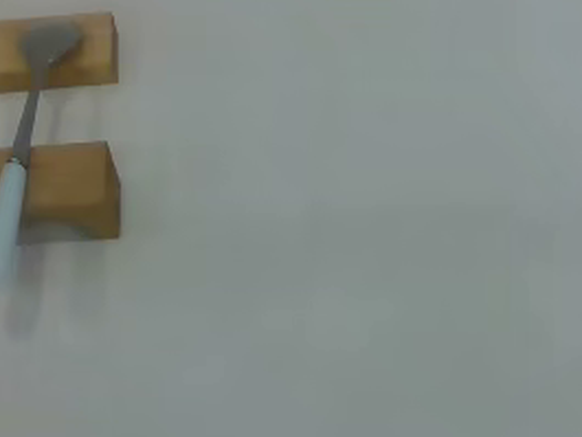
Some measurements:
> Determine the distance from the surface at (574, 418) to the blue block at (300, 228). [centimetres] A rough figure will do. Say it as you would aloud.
Blue block not found
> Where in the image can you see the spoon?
(12, 189)
